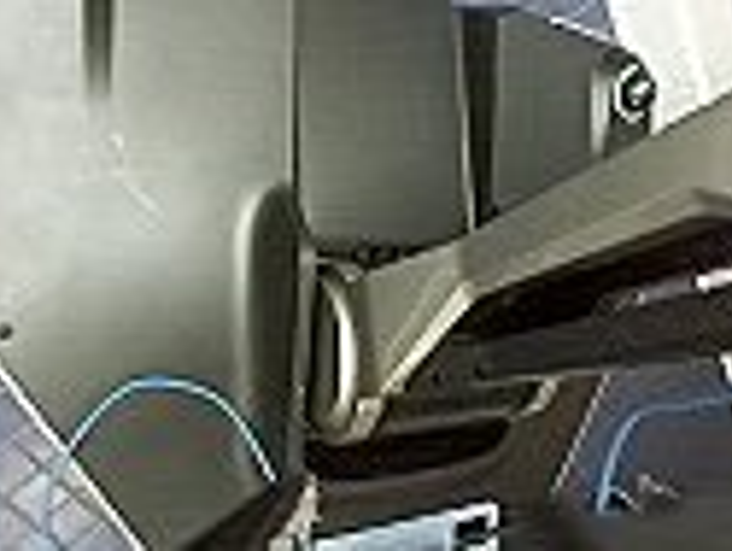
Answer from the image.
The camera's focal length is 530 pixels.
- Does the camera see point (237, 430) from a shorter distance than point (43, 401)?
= No
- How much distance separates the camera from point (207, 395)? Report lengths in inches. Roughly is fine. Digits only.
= 15
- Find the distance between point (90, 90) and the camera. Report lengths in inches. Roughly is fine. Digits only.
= 14
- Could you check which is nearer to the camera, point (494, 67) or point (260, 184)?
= point (260, 184)
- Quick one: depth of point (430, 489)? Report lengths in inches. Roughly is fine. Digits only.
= 18
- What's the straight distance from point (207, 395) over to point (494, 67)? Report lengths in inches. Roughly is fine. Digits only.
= 15
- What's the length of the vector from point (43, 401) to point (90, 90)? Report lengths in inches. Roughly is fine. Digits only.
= 8
